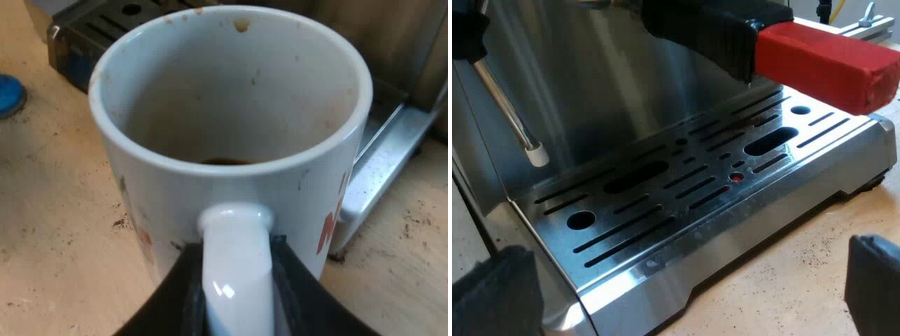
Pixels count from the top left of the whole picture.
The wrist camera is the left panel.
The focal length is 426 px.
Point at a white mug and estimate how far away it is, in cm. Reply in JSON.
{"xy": [168, 196], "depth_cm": 10.9}
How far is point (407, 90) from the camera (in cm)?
33.6
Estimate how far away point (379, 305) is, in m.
0.306
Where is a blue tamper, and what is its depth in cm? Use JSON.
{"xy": [8, 94], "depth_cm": 40.3}
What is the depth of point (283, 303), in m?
0.084
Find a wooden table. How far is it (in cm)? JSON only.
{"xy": [56, 231], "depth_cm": 34.1}
